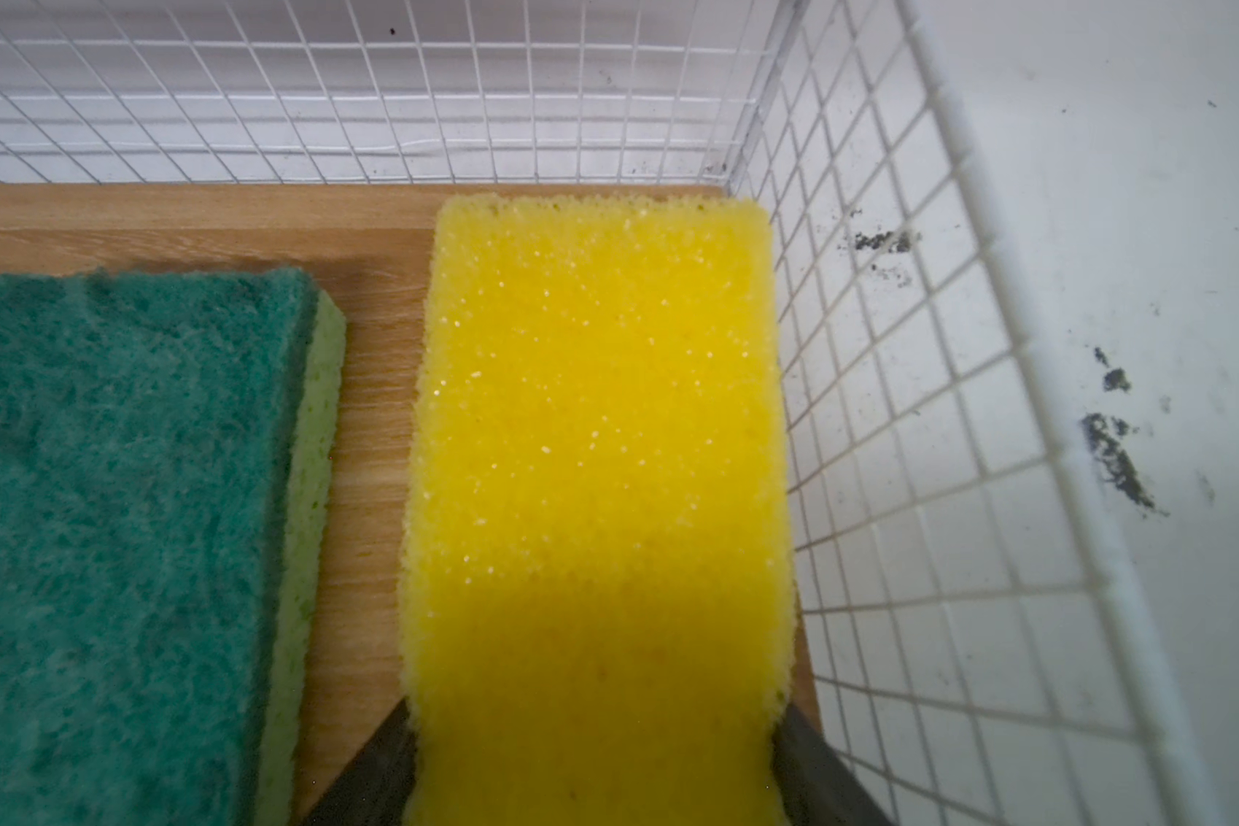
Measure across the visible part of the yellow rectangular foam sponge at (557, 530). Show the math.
Real size ~ 6.9 cm
Endpoints: (406, 530), (789, 530)
Size in pixels = 789 - 406 = 383 px
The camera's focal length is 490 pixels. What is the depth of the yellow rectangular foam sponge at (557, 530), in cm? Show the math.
Distance = focal length * real size / size in pixels = 490 * 6.9 / 383 = 8.8 cm
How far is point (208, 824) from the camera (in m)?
0.077
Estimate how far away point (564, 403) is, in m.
0.089
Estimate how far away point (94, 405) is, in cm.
9.9
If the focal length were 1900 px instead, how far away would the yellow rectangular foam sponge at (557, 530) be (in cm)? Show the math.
Distance = focal length * real size / size in pixels = 1900 * 6.9 / 383 = 34.2 cm
